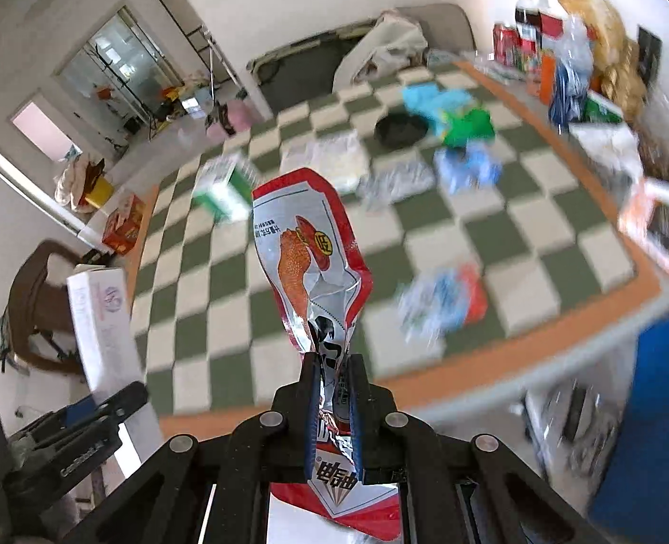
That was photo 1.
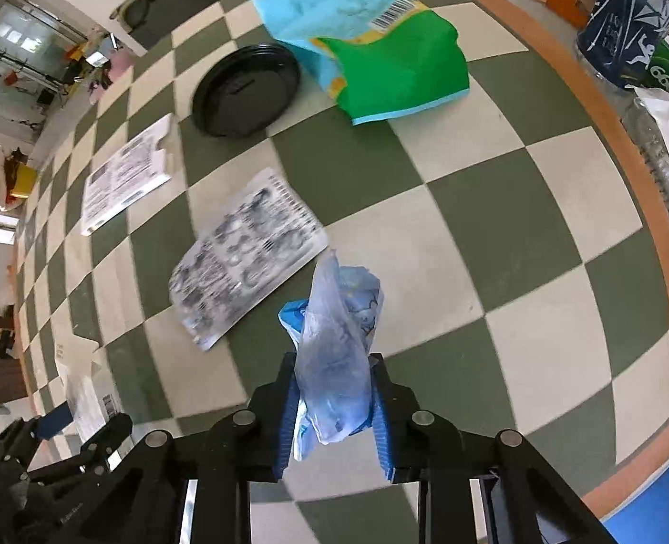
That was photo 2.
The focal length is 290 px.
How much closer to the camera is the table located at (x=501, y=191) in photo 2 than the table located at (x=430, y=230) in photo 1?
212 millimetres
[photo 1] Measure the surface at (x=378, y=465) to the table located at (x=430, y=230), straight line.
341 millimetres
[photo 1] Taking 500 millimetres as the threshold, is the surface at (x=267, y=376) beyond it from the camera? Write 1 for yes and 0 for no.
0
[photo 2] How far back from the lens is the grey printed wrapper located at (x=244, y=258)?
188 millimetres
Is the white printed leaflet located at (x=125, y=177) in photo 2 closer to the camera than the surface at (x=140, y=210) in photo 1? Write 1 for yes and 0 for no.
1
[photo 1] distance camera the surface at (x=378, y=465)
65 millimetres
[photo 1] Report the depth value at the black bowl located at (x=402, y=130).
470 millimetres
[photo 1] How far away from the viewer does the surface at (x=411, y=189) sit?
409 millimetres
